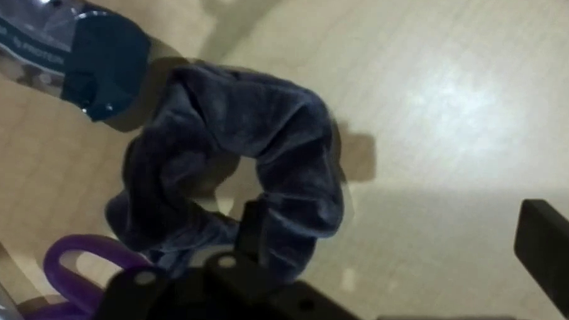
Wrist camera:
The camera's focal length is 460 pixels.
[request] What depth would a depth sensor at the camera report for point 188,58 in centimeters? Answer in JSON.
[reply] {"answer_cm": 20.2}
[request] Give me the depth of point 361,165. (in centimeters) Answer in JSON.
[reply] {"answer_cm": 22.3}
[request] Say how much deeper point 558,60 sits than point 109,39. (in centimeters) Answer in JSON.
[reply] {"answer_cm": 4.1}
